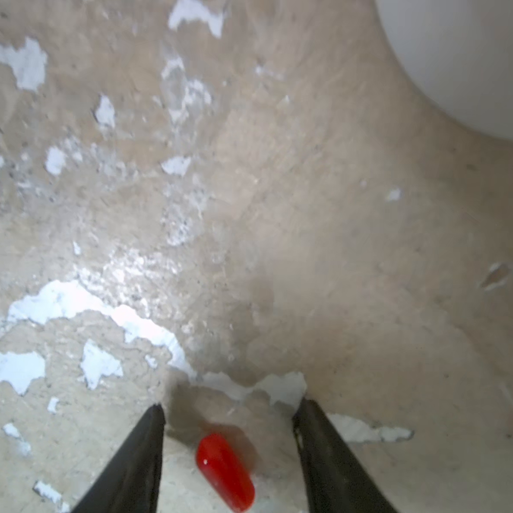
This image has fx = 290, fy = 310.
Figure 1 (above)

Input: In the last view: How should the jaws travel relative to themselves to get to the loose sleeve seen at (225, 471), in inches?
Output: 0.1 inches to the left; 0.5 inches down; 0.3 inches back
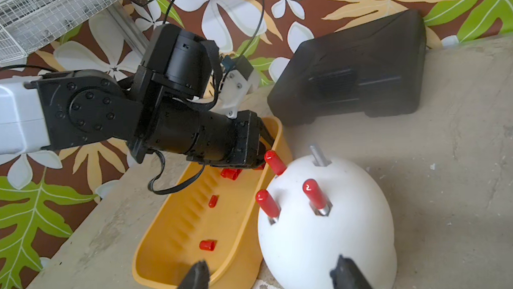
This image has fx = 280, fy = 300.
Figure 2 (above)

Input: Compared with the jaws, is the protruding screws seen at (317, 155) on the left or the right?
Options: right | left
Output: right
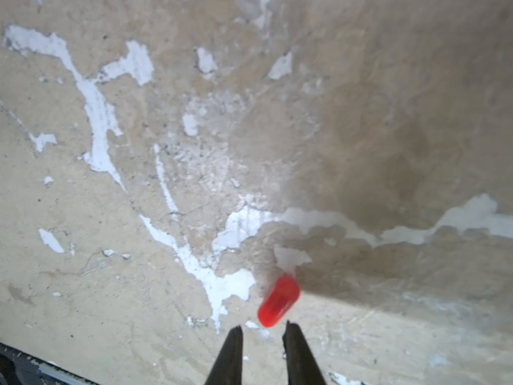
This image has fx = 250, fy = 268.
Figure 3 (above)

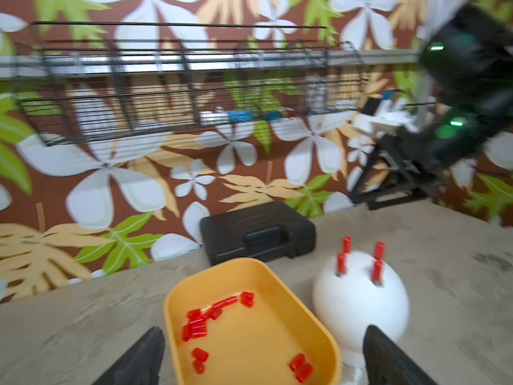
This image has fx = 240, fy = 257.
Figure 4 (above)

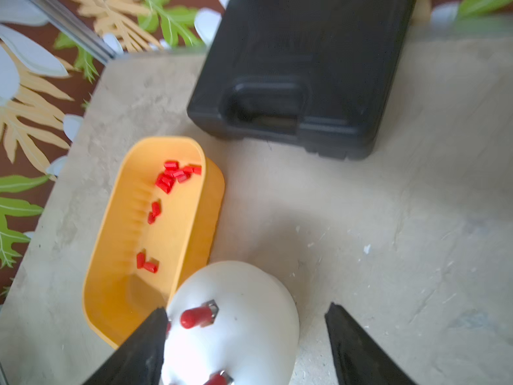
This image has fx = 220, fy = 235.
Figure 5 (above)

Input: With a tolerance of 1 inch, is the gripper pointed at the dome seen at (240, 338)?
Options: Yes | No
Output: No
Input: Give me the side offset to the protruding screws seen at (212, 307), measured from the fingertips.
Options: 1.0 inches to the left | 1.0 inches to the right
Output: 1.0 inches to the left
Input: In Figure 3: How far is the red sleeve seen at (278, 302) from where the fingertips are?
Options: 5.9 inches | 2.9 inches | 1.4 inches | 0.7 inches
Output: 0.7 inches
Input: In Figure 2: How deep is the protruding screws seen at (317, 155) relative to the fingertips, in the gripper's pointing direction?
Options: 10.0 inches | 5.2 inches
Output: 5.2 inches
